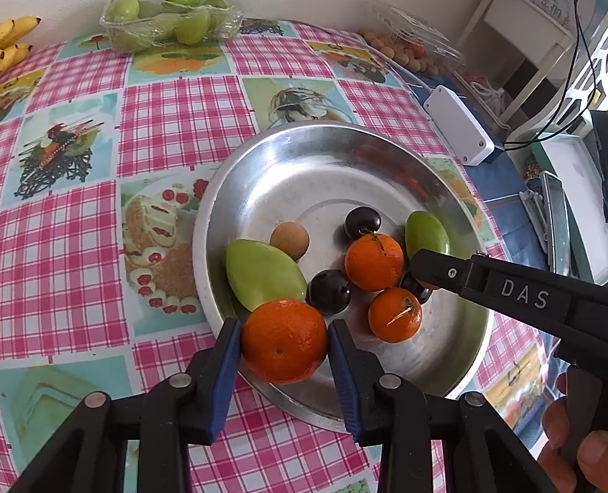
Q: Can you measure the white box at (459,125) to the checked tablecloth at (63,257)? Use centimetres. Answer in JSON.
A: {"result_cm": 44.6}
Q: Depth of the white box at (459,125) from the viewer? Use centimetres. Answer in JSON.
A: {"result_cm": 32.2}
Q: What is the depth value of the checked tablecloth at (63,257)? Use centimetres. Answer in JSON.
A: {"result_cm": 15.0}
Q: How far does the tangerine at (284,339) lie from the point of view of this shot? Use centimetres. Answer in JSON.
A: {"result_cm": 10.7}
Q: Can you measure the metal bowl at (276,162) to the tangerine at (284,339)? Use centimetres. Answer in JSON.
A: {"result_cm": 14.9}
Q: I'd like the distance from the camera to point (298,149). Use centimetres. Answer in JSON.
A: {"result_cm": 22.5}
